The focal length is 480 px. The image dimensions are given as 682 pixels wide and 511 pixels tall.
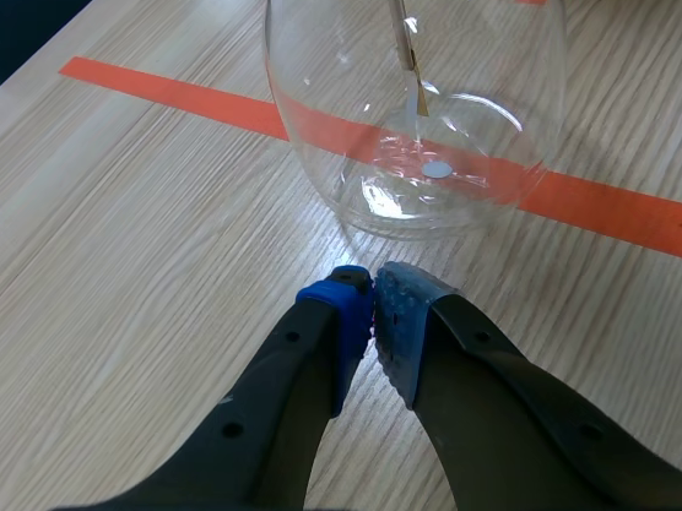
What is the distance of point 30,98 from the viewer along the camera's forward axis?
36.4 cm

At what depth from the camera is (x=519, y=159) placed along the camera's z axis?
186mm

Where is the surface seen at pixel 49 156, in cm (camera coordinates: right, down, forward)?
(-18.8, -6.4, 30.8)

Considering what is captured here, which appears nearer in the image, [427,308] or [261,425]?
[261,425]

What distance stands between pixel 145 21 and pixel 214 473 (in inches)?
15.54

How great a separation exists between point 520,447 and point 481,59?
0.635 ft

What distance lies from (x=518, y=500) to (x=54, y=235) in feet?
0.875

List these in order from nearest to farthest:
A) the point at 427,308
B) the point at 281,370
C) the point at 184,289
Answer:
the point at 281,370 → the point at 427,308 → the point at 184,289

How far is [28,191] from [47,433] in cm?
16.8

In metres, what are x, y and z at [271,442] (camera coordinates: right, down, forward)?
(-0.010, 0.026, 0.065)

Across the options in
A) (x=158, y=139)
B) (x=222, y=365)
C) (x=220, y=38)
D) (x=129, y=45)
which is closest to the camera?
(x=222, y=365)

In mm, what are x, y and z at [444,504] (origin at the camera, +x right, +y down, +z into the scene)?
(29, 70, 133)

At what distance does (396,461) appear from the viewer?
0.143 m

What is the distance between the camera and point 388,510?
137 millimetres

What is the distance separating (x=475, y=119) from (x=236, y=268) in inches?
4.66

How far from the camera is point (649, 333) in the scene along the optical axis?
0.457ft

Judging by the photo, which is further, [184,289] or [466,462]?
[184,289]

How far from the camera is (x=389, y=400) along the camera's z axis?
15.4cm

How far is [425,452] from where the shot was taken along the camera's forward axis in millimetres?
142

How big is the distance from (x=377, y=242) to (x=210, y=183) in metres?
0.100

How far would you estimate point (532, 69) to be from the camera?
0.209 m

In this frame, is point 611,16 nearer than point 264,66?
Yes

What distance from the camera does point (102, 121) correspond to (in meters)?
0.308
